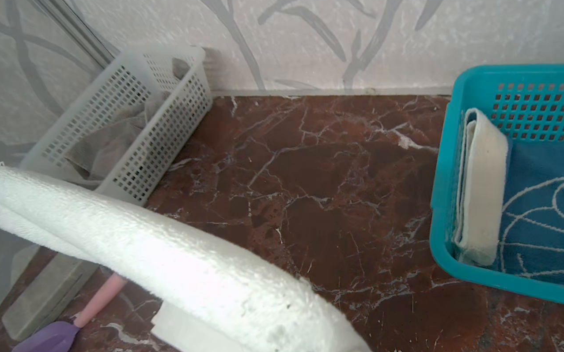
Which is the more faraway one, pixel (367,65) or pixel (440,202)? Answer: Pixel (367,65) is the farther one.
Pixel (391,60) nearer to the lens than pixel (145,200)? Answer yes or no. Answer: yes
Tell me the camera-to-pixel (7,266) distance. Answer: Close to 69.0 centimeters.
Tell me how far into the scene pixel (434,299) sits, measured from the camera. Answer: Roughly 33.0 centimeters from the viewpoint.
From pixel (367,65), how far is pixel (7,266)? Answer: I'd say 82.4 centimeters.
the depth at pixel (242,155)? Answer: Around 58.7 centimeters.
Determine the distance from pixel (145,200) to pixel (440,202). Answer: It's about 53.0 centimeters.
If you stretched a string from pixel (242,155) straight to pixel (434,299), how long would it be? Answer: Best guess: 40.2 centimeters.
